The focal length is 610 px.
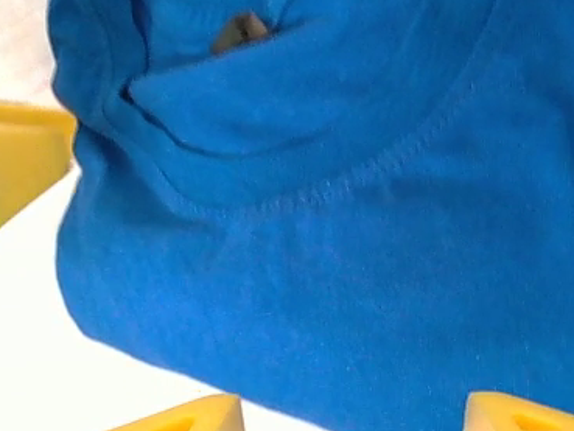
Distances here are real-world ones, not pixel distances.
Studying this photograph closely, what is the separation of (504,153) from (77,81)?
174mm

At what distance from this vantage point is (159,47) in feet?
0.712

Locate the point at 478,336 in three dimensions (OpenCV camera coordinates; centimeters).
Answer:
(4.6, 2.9, 14.6)

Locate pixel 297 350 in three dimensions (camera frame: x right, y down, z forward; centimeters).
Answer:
(0.3, 3.8, 17.4)

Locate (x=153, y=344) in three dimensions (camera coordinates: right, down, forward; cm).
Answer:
(-4.5, 4.4, 21.6)

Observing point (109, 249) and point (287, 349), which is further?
point (109, 249)

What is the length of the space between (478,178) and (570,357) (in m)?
0.046

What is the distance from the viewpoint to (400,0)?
0.482 feet

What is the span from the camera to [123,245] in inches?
8.56

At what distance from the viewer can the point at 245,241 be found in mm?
185

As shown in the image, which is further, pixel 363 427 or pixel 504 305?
pixel 363 427

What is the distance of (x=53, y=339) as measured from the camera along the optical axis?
0.354 m

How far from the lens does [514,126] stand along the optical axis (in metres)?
0.139

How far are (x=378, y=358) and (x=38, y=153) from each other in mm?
127

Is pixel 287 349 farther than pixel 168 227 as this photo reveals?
No

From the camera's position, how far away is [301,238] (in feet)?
0.569

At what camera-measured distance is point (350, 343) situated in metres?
0.165

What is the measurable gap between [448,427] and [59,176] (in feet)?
0.479

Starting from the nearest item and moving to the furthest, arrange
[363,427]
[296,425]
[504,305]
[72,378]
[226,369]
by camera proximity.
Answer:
[504,305] < [363,427] < [226,369] < [296,425] < [72,378]

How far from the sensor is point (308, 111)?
0.544 feet

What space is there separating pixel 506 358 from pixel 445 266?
26mm

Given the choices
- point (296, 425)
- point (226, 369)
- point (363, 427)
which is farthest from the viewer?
point (296, 425)

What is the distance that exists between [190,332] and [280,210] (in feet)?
0.174
